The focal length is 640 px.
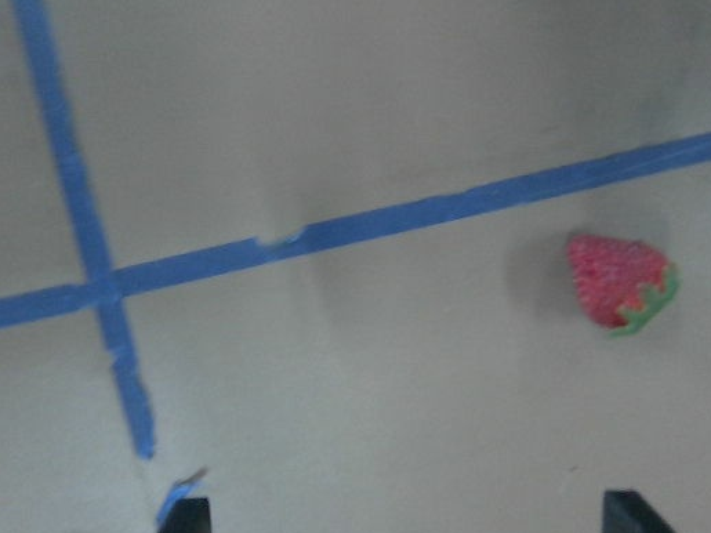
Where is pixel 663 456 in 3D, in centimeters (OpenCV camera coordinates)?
(11.9, 7.3, 24.6)

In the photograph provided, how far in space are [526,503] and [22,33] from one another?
0.240 m

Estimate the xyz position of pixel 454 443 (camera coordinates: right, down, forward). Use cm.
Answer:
(3.7, 6.6, 23.7)

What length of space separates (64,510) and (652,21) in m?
0.268

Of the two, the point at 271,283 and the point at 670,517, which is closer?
the point at 271,283

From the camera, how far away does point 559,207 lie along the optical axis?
0.227 m

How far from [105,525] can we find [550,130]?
0.212m

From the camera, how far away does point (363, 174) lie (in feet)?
0.719

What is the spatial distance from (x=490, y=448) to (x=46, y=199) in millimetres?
179

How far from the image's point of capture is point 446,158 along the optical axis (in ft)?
0.724

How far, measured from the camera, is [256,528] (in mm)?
235

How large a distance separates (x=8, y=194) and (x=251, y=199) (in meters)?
0.079

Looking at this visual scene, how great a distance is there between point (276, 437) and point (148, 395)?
4.8 cm

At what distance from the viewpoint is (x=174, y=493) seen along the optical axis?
230 mm

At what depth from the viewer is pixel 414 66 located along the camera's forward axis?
21.5cm

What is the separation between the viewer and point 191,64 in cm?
20.9

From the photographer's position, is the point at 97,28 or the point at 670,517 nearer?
the point at 97,28

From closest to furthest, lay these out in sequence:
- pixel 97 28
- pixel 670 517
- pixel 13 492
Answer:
pixel 97 28
pixel 13 492
pixel 670 517

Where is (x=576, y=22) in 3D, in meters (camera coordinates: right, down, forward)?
(0.074, -0.082, 0.217)

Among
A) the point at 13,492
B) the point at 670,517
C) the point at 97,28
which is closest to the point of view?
the point at 97,28

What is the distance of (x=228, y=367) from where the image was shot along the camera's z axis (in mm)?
225

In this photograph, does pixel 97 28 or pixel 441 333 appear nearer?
pixel 97 28

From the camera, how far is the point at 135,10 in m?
0.205
